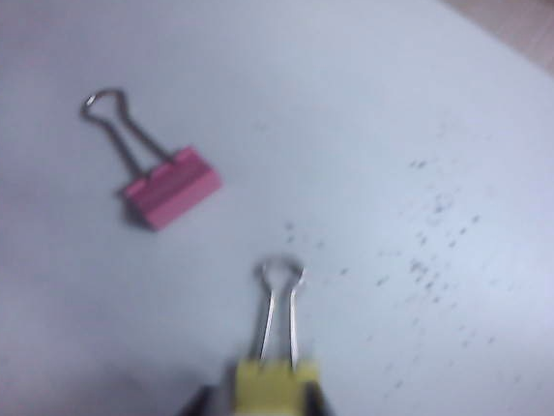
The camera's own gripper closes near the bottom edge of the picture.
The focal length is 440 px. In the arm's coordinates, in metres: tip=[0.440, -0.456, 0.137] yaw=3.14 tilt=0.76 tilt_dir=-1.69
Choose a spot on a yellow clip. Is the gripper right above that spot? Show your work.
Yellow clip: at (276, 385)
Where the gripper would land: (258, 378)
Error right in the image ~ 0.005 m
Error up in the image ~ -0.001 m
Image right, in the arm's axes = (cos(yaw), sin(yaw)) = (cos(3.14), sin(3.14)) = (-1.000, 0.002)
Image up, in the arm's axes = (-sin(yaw), cos(yaw)) = (-0.002, -1.000)
Move = error right * image right + error up * image up = 0.005 * (-1.000, 0.002) + (-0.001) * (-0.002, -1.000) = (-0.005, 0.001) m
Target = tip + move = (0.440, -0.456) + (-0.005, 0.001) = (0.435, -0.455) m
Distance to move = sqrt((-0.005)**2 + 0.001**2) = 0.005 m
Lined up (within 0.02 m)? 0.005 < 0.02, so yes
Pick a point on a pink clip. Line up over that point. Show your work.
Pink clip: at (168, 187)
Where the gripper would land: (258, 378)
Error right in the image ~ -0.031 m
Error up in the image ~ 0.056 m
Image right, in the arm's axes = (cos(yaw), sin(yaw)) = (cos(3.14), sin(3.14)) = (-1.000, 0.002)
Image up, in the arm's axes = (-sin(yaw), cos(yaw)) = (-0.002, -1.000)
Move = error right * image right + error up * image up = -0.031 * (-1.000, 0.002) + 0.056 * (-0.002, -1.000) = (0.031, -0.056) m
Target = tip + move = (0.440, -0.456) + (0.031, -0.056) = (0.471, -0.512) m
Distance to move = sqrt(0.031**2 + (-0.056)**2) = 0.064 m
Lined up before moving (within 0.02 m)? 0.064 >= 0.02, so no
